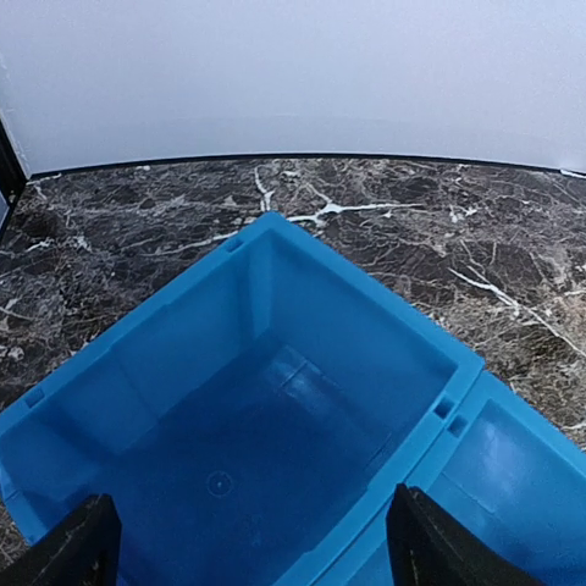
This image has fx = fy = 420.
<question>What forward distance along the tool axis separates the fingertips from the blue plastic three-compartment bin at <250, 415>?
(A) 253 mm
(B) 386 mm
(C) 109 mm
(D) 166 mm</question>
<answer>(D) 166 mm</answer>
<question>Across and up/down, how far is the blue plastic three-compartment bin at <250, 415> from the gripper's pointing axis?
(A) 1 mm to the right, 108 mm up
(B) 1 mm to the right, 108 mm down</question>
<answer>(B) 1 mm to the right, 108 mm down</answer>
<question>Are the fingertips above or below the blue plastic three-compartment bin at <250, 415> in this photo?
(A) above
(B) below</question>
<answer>(B) below</answer>
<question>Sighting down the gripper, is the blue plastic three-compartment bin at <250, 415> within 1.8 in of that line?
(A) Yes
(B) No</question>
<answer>(B) No</answer>
